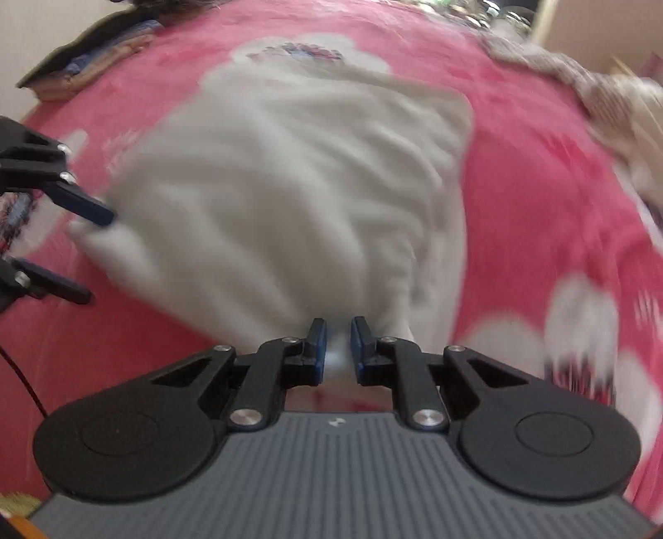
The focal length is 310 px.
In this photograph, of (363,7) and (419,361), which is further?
(363,7)

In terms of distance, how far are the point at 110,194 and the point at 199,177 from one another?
0.240ft

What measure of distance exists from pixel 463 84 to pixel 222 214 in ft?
1.35

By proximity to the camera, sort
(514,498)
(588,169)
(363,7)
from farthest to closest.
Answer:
(363,7), (588,169), (514,498)

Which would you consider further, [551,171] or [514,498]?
[551,171]

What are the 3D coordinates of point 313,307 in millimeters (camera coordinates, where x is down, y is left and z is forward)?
(25, 12, 158)

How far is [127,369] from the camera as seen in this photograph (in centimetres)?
16.2

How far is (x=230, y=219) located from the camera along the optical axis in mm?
168

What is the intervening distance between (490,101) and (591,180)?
0.18 meters

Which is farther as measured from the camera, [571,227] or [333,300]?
[571,227]

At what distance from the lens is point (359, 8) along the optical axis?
60.0cm

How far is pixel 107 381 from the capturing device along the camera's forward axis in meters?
0.16

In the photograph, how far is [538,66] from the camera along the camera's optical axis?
435 mm

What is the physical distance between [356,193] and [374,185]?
1.2 centimetres

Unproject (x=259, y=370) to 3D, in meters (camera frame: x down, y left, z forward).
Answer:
(0.029, 0.020, 0.077)

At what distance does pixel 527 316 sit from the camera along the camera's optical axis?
0.19m

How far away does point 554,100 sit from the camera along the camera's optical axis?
403mm

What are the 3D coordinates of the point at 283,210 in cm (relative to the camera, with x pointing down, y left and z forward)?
(-2.7, 2.9, 16.9)

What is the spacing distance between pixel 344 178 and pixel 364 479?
167 millimetres

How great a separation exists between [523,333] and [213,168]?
0.23 metres

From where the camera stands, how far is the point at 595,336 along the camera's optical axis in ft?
0.59

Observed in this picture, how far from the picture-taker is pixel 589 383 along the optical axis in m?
0.16

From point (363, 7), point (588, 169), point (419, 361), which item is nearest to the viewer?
point (419, 361)
